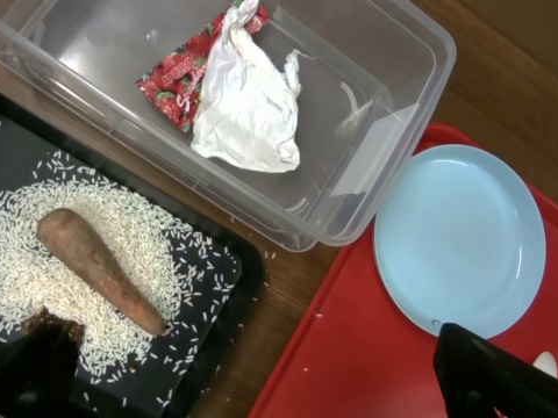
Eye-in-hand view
**Distance from the jaw tips to the crumpled red-and-white wrapper at [178, 81] along the approach axis in centimetres? Leave out the unit.**
26.0

**Distance from the jaw tips to the loose white rice grains at [0, 267] along the approach axis in centimetres? Leave out the unit.**
17.1

**how far is the loose white rice grains at [0, 267] off the gripper centerline, left or right in centimetres? Leave out the unit. Positive means right.**
-19.8

**Left or right of the gripper: the crumpled red-and-white wrapper at [178, 81]?**
left

**gripper cam: up or down to line up with the crumpled red-and-white wrapper at [178, 81]?**
up

